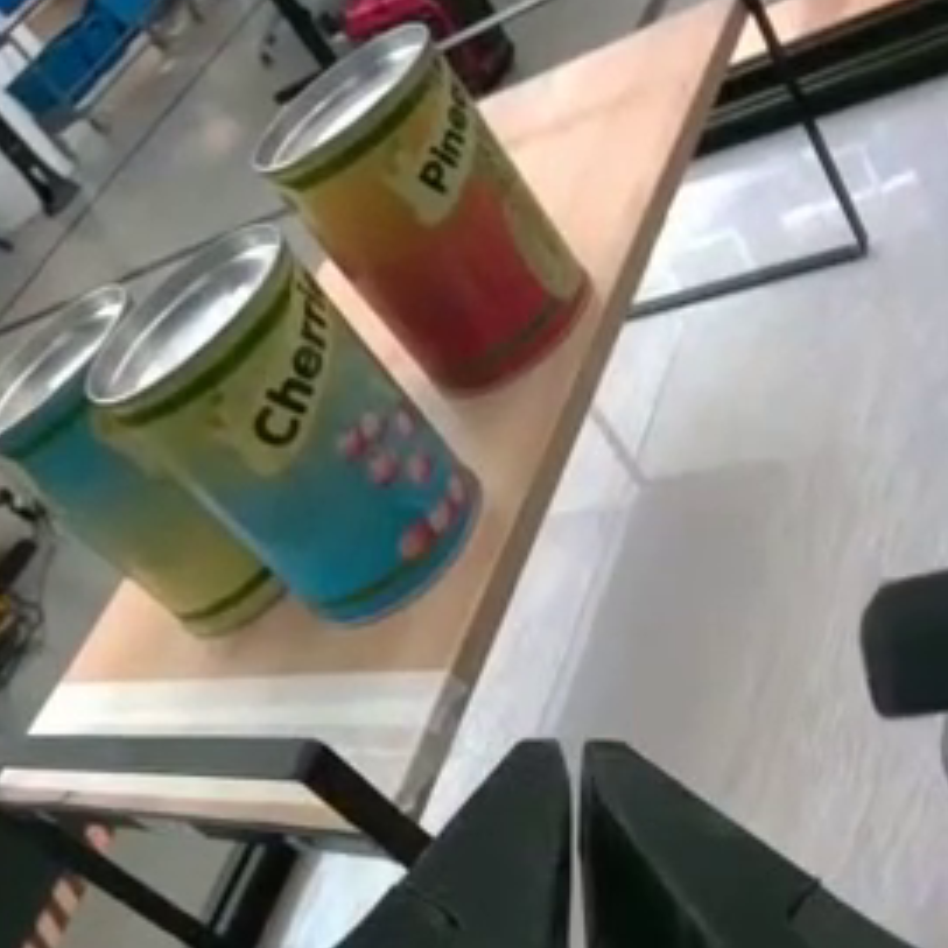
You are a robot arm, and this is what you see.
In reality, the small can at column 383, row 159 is 0.061 metres wide.
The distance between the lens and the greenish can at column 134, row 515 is 0.348 metres.
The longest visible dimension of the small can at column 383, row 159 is 0.111 metres.
